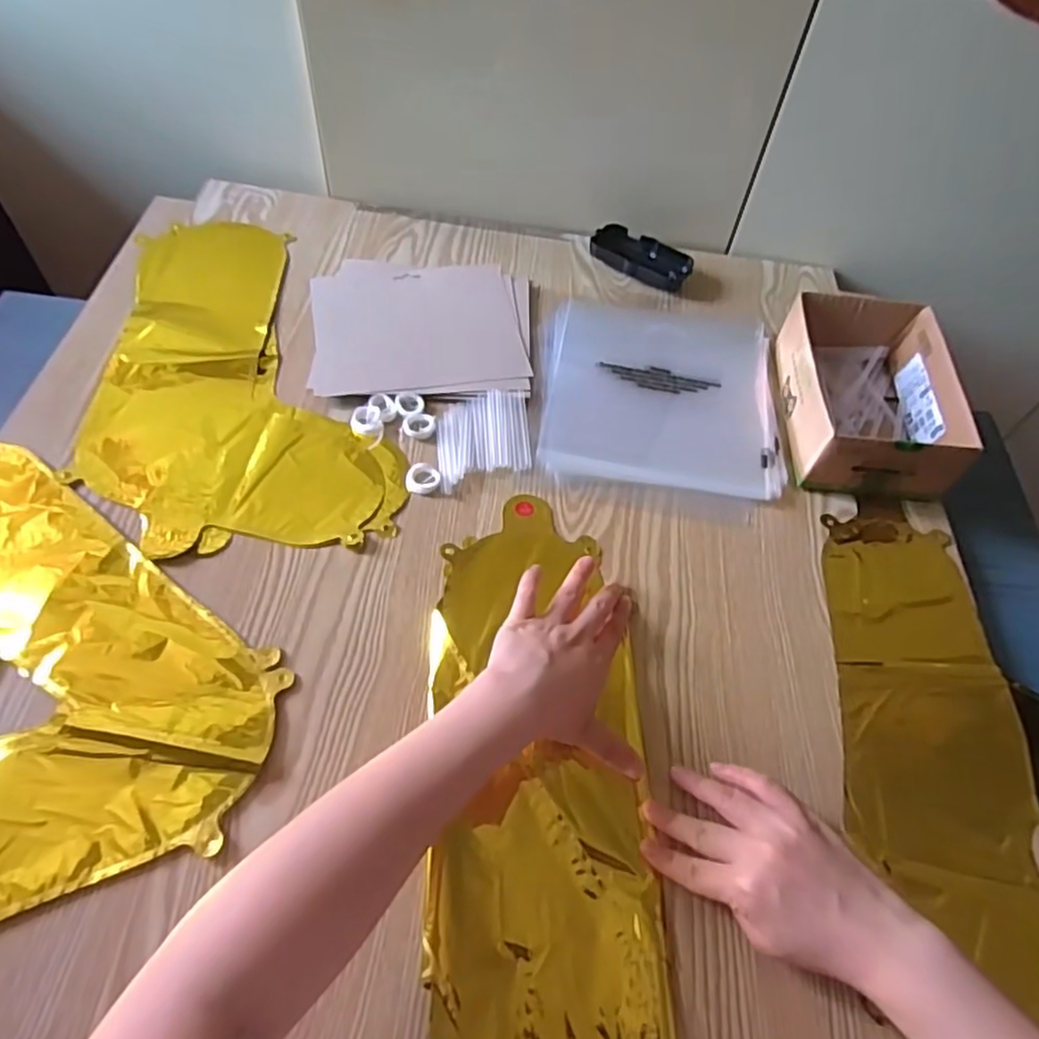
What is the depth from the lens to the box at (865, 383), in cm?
61.3
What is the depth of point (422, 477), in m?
0.558
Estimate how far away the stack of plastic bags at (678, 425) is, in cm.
63.9
